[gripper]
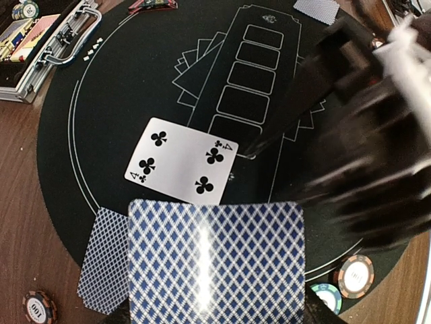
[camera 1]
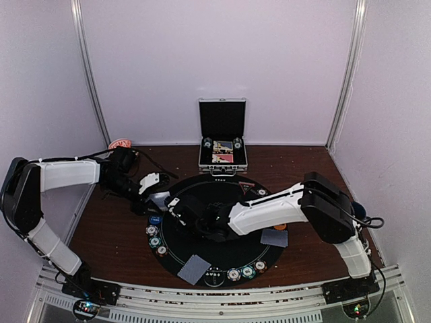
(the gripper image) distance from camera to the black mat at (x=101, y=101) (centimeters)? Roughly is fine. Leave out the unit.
21
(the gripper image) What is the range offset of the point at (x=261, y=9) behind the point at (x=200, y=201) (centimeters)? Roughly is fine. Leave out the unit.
8
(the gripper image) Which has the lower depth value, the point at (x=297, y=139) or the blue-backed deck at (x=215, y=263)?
blue-backed deck at (x=215, y=263)
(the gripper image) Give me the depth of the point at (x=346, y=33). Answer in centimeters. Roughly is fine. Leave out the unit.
9
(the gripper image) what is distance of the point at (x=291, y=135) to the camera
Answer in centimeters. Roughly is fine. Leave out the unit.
20
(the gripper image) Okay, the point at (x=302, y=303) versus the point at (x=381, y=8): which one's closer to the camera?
point at (x=302, y=303)
